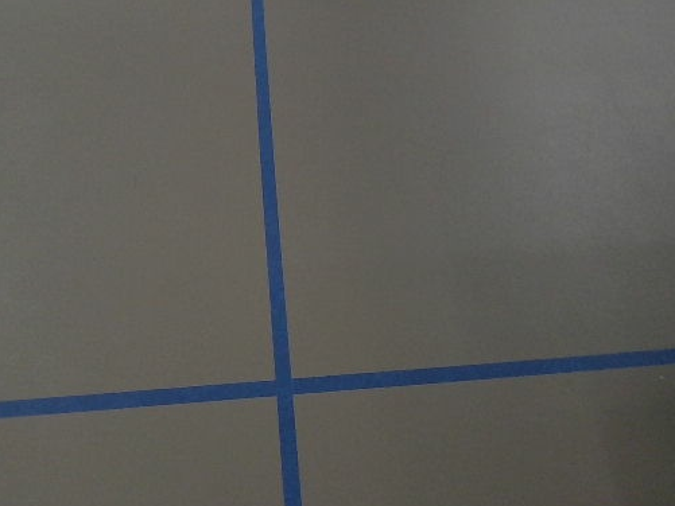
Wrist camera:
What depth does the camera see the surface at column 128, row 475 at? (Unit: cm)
Approx. 34 cm.
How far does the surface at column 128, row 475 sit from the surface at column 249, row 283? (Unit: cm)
Approx. 12 cm.
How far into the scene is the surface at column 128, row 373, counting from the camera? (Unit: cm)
Approx. 35 cm.
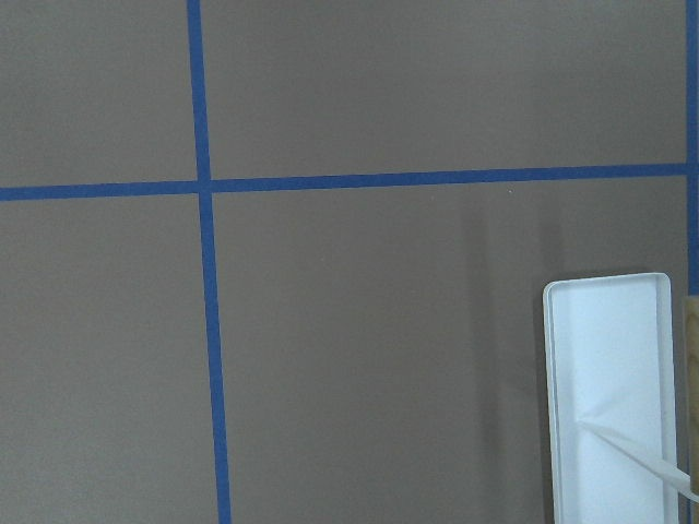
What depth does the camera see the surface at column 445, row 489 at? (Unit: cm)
Approx. 42 cm.
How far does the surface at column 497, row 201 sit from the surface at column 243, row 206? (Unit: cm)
Approx. 20 cm.
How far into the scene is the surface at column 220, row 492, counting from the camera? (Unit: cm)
Approx. 41 cm.
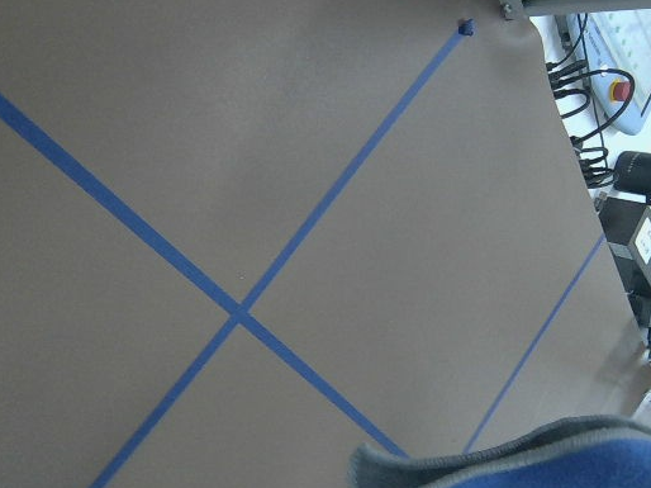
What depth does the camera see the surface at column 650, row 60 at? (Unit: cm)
Approx. 92 cm.
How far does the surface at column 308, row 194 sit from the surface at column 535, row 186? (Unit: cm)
Approx. 32 cm.
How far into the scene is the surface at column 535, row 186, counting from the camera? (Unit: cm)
Approx. 66 cm.
